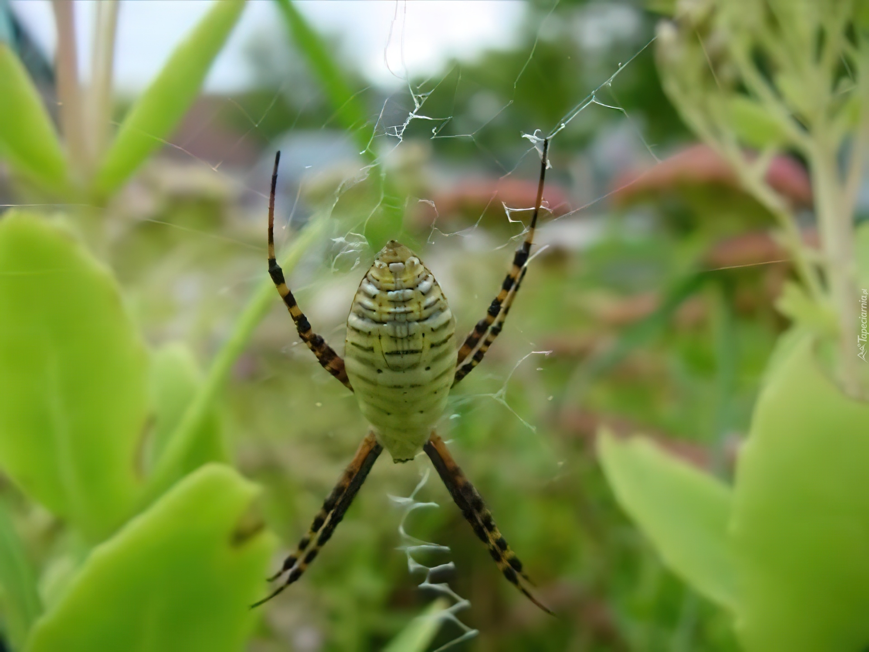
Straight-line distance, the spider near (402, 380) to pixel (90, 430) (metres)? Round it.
0.03 m
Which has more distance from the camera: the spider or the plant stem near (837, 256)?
the plant stem
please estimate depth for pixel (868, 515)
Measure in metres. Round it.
0.09 m
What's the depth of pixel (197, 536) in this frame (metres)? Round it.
0.09 m
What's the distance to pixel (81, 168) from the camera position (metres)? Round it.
0.10 m
